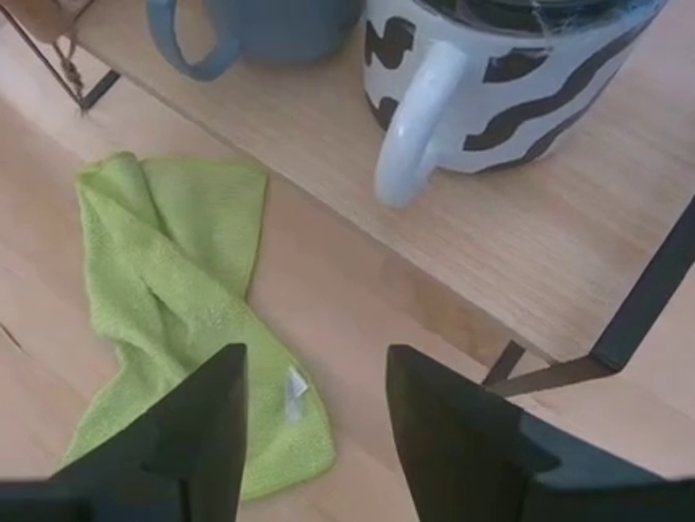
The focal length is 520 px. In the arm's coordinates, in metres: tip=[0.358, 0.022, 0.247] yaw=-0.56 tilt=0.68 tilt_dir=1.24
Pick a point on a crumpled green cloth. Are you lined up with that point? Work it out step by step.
Crumpled green cloth: at (169, 266)
Where the gripper would land if it went straight down: (367, 422)
Error right in the image: about -0.134 m
Error up in the image: about 0.108 m
Image right, in the arm's axes = (cos(yaw), sin(yaw)) = (cos(-0.56), sin(-0.56)) = (0.847, -0.531)
Image up, in the arm's axes = (-sin(yaw), cos(yaw)) = (0.531, 0.847)
Move = error right * image right + error up * image up = -0.134 * (0.847, -0.531) + 0.108 * (0.531, 0.847) = (-0.056, 0.163) m
New position = tip + move = (0.358, 0.022) + (-0.056, 0.163) = (0.302, 0.185) m
Distance to move = sqrt((-0.056)^2 + 0.163^2) = 0.172 m
Lined up (within 0.02 m)? 0.172 >= 0.02, so no
